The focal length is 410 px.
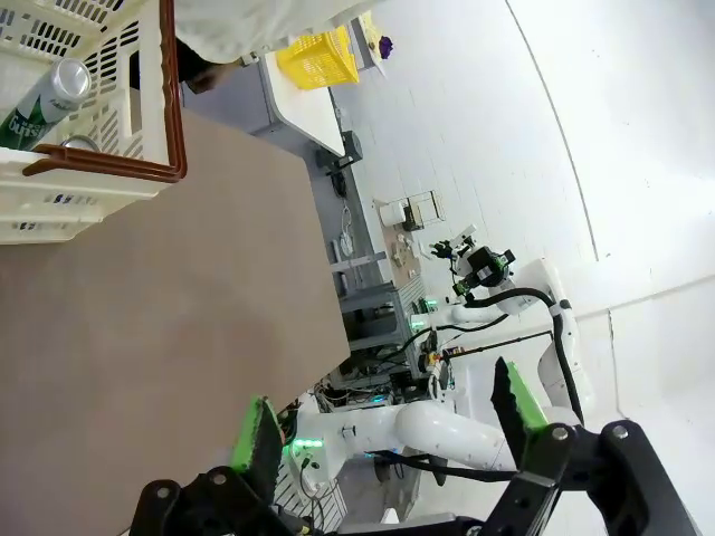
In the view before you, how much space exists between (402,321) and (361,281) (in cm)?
136.7

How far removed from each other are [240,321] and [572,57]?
451.5 cm

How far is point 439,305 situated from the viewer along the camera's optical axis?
313.6 centimetres

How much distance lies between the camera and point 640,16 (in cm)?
317.0

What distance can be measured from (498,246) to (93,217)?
163.16 inches

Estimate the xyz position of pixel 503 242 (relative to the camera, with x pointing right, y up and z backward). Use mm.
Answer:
(1515, 331, -4063)

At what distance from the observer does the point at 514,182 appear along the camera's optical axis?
3919mm

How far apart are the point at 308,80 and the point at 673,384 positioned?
4760 mm

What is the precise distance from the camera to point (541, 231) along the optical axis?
12.782 feet

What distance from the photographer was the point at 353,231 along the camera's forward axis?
4320 millimetres

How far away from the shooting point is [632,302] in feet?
11.830

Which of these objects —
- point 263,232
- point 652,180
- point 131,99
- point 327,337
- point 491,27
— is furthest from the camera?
point 491,27

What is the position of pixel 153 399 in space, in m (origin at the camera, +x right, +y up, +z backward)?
(-0.269, -0.164, -0.467)

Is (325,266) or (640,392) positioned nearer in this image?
(325,266)

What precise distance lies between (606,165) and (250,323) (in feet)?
13.492

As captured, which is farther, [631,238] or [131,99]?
[631,238]

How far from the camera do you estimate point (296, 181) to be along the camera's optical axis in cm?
106.9

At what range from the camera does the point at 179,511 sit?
83 millimetres

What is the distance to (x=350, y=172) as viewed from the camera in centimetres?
452.0

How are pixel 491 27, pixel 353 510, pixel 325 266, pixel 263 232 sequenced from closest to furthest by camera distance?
pixel 263 232 < pixel 325 266 < pixel 353 510 < pixel 491 27

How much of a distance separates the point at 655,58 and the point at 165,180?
16.740 ft

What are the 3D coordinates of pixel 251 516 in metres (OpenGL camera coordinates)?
(-0.026, -0.058, -0.083)

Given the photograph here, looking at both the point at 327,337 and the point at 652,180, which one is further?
the point at 652,180
